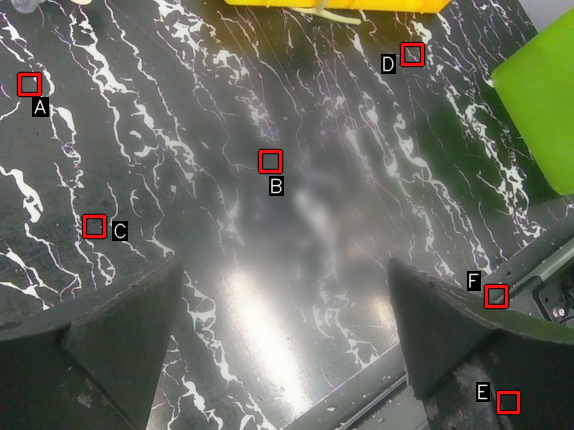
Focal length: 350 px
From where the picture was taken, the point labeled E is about 6.7 centimeters away.
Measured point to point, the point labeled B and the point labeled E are 34.7 centimeters apart.
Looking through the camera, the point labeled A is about 33.3 centimeters away.
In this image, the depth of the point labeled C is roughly 32.2 centimeters.
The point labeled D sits 50.7 centimeters from the camera.
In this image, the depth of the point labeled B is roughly 39.4 centimeters.
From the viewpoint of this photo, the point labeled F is 45.5 centimeters away.
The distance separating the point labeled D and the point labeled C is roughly 47.5 centimeters.
